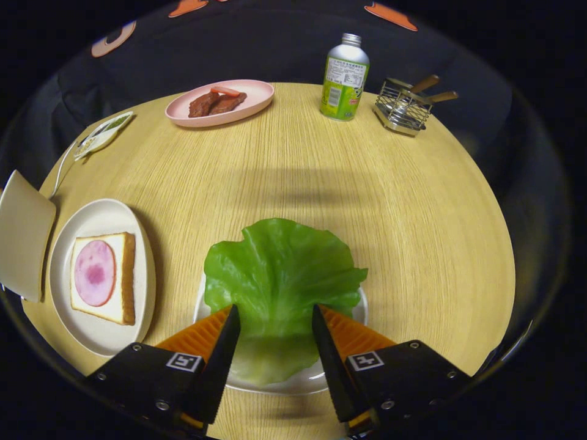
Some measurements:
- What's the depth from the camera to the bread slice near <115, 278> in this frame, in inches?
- 5 in from the camera.
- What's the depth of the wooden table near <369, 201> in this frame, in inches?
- 8 in from the camera.
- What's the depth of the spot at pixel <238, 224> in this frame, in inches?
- 7 in from the camera.
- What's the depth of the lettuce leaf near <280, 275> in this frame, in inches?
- 5 in from the camera.
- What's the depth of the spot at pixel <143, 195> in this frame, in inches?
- 8 in from the camera.
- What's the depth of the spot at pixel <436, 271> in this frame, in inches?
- 7 in from the camera.
